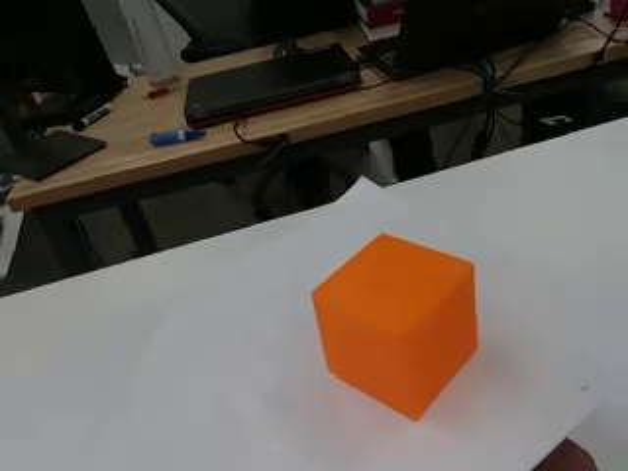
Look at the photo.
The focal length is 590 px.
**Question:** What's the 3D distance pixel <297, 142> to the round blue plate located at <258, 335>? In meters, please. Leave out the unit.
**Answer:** not in this picture

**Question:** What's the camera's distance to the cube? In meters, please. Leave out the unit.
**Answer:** 0.234

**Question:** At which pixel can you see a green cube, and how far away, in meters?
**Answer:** not visible

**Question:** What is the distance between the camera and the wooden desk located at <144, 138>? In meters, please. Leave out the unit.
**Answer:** 1.222

